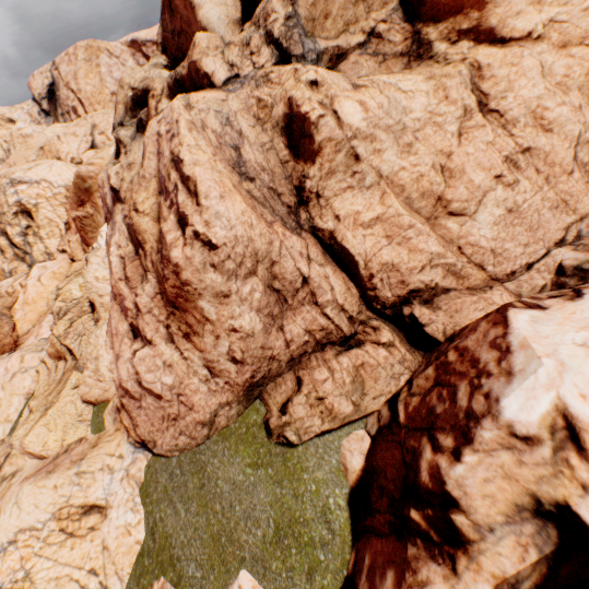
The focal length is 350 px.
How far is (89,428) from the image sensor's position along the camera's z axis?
34.1 ft

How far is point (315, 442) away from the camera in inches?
266

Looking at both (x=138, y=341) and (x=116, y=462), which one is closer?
(x=138, y=341)

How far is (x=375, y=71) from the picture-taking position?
717 centimetres

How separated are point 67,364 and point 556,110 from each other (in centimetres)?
1468

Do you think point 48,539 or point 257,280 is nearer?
point 257,280

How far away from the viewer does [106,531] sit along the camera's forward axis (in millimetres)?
7998

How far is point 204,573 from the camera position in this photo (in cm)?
668

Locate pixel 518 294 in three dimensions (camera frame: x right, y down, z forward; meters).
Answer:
(3.92, -0.01, 6.35)

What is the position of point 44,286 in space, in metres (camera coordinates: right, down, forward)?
(-23.90, -0.75, 32.24)

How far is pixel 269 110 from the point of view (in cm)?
679

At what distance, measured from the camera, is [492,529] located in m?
4.10

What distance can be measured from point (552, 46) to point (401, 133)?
9.02ft

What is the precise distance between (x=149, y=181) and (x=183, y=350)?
3.73 metres

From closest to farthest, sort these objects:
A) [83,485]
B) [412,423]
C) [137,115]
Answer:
[412,423] < [83,485] < [137,115]

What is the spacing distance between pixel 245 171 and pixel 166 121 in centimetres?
215

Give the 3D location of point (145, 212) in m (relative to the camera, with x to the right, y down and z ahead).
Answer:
(-3.11, -1.72, 7.13)

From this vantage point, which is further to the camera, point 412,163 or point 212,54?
point 212,54

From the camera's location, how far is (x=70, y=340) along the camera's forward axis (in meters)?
11.4

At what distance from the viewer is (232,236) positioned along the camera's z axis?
591 centimetres

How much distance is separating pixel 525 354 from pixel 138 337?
7.23 m

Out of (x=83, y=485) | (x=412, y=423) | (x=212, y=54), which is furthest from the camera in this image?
(x=83, y=485)

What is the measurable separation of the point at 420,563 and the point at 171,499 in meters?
5.56
